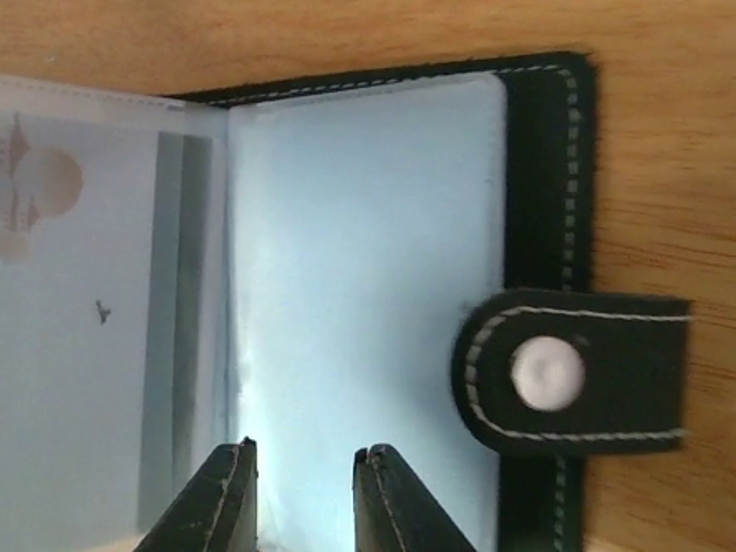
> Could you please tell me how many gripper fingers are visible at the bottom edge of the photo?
There are two gripper fingers visible.
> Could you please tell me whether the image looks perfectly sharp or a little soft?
The image looks a little soft and slightly blurry.
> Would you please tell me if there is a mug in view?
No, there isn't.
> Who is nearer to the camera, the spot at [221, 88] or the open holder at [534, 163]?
open holder at [534, 163]
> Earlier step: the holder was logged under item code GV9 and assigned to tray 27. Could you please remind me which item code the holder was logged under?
The holder was logged under item code GV9.
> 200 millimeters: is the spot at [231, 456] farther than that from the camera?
No.
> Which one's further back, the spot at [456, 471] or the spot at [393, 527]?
spot at [456, 471]
